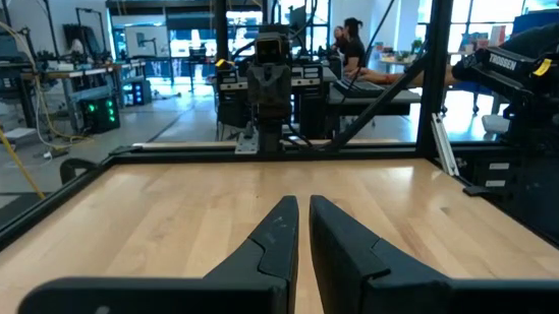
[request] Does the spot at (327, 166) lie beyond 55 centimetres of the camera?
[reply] yes
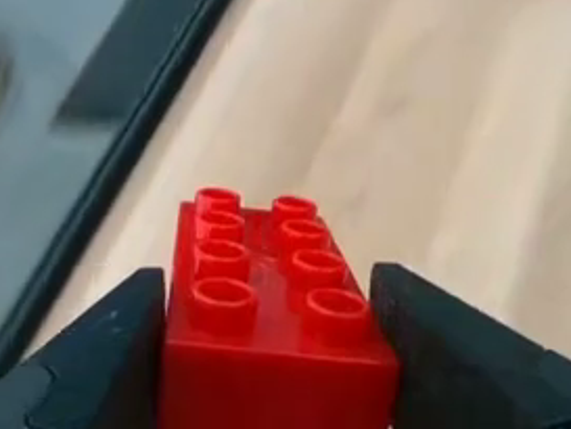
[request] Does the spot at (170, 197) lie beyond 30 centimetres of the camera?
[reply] yes
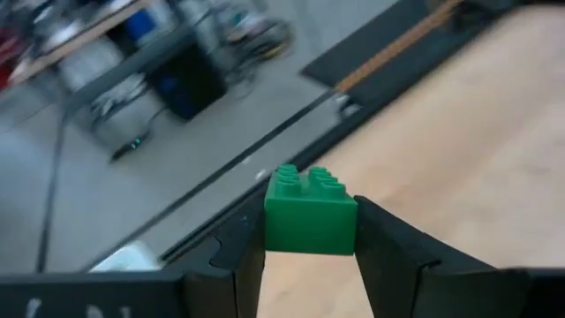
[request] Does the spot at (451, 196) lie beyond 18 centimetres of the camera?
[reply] yes
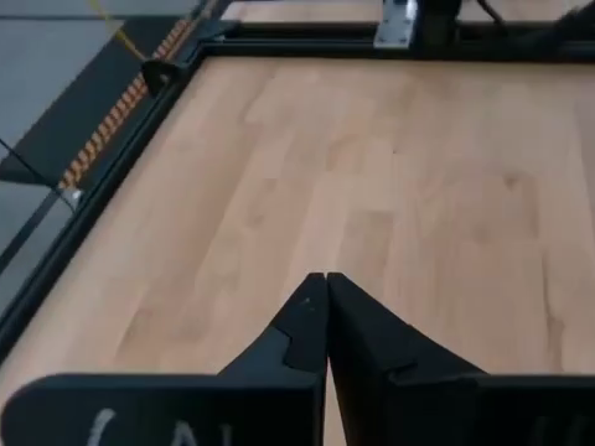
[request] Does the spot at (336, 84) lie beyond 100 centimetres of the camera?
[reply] no
